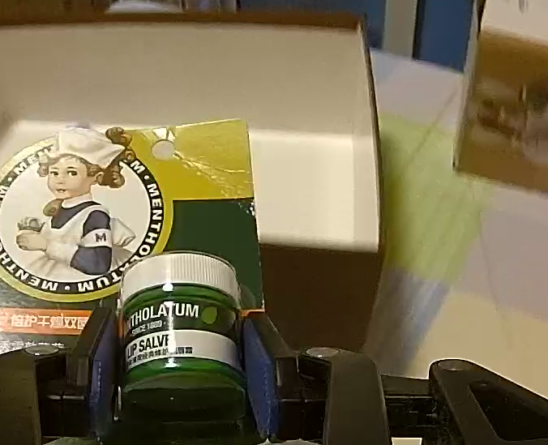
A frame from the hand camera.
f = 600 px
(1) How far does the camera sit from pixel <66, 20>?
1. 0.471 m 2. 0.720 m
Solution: 1
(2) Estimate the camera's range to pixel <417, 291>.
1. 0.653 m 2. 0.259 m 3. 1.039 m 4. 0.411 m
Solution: 4
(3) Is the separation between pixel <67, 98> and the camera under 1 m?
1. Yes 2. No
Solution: 1
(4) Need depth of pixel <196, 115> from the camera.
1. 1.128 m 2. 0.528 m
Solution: 2
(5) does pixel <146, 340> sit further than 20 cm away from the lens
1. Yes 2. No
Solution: 2
